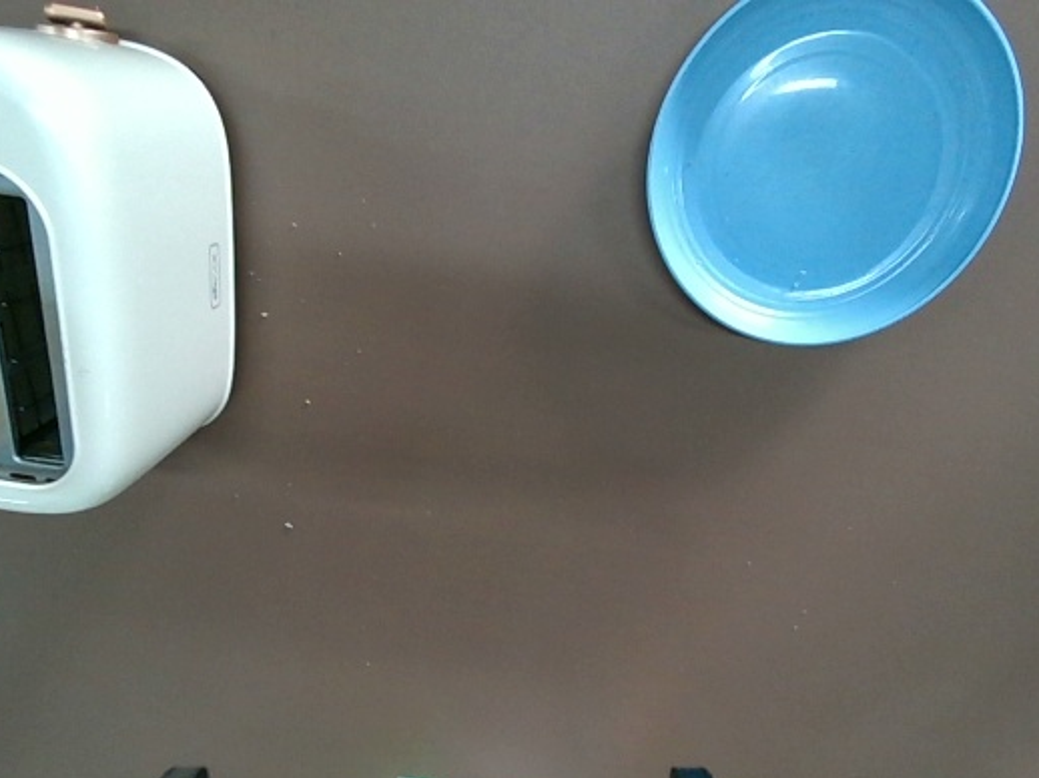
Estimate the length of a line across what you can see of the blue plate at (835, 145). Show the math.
True size ≈ 19.7 cm
Edge pixels: (648, 172), (1015, 172)
Size in the image = 1015 − 648 = 367 px
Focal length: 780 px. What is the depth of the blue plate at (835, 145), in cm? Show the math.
Depth = focal length × true size ÷ size in the image = 780 × 19.7 ÷ 367 = 41.9 cm
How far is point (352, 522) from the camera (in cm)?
57.7
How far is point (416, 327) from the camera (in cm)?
50.8
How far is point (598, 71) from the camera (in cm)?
43.5
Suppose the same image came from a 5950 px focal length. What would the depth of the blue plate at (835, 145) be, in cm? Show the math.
Depth = focal length × true size ÷ size in the image = 5950 × 19.7 ÷ 367 = 319.4 cm
